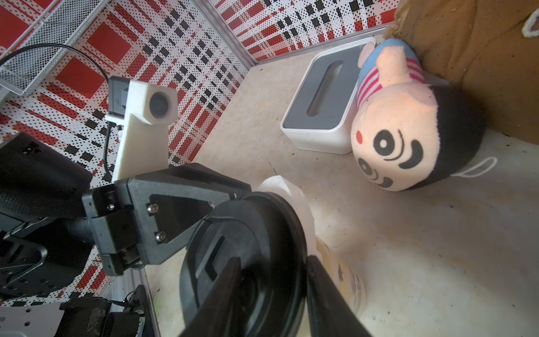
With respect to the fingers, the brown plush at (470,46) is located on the right.
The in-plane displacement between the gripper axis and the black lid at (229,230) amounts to 2.4 centimetres left and 1.3 centimetres up.
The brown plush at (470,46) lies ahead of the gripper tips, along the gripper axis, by 13.9 centimetres.
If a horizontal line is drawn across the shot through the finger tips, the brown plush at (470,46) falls above it.
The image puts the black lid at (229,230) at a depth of 10.2 centimetres.
